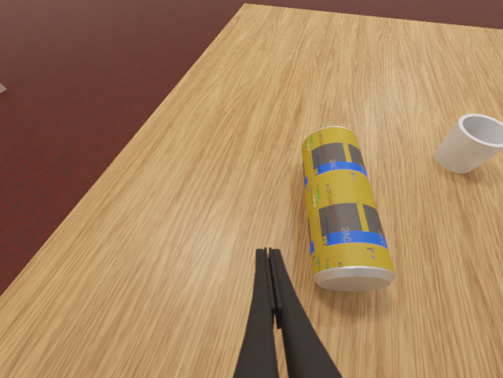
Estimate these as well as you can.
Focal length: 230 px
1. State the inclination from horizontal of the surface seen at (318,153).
Roughly 41 deg.
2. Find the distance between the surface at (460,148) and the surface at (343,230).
Roughly 17.2 centimeters.
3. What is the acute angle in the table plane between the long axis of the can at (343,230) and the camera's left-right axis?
Roughly 87 deg.
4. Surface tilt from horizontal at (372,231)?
Roughly 20 deg.
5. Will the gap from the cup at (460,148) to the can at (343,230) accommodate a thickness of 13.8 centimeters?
Nope.
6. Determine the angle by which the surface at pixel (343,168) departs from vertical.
Roughly 86 deg.
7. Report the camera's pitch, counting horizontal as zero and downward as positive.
Roughly 56 deg.
